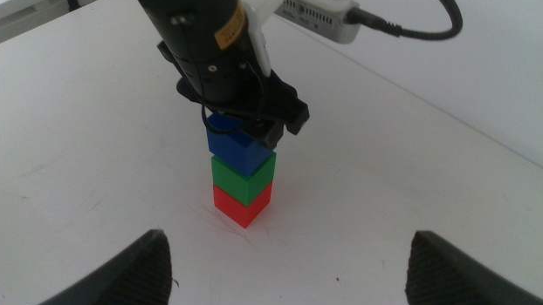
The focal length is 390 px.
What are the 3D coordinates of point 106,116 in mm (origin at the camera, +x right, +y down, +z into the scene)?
(-232, -51, 555)

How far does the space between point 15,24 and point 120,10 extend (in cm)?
19.9

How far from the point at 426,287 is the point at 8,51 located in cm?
71.3

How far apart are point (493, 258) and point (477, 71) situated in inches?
10.23

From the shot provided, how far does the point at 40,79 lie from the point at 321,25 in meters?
0.479

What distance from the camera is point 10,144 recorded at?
1.675 ft

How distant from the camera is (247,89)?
288 millimetres

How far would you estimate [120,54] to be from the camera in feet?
2.096

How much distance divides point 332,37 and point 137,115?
354 millimetres

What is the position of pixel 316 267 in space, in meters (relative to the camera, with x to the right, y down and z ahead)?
(0.051, 0.131, 0.450)

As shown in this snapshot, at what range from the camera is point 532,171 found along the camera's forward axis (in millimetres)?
579

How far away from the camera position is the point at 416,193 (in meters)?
0.531

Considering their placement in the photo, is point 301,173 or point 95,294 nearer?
point 95,294

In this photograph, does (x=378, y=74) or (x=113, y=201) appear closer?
(x=113, y=201)

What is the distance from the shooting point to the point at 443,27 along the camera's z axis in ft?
1.859

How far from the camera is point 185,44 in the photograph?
22.8 centimetres

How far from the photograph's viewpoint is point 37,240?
436 mm

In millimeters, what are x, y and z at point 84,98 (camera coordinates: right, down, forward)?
(-272, -79, 572)

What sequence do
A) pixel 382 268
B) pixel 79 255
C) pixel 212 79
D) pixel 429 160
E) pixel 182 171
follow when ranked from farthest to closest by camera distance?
pixel 429 160
pixel 182 171
pixel 382 268
pixel 79 255
pixel 212 79

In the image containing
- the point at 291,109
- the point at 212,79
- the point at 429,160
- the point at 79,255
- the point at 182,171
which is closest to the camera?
the point at 212,79

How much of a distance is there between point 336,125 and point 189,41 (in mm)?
397

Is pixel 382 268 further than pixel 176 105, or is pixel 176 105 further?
pixel 176 105

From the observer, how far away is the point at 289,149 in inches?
21.86
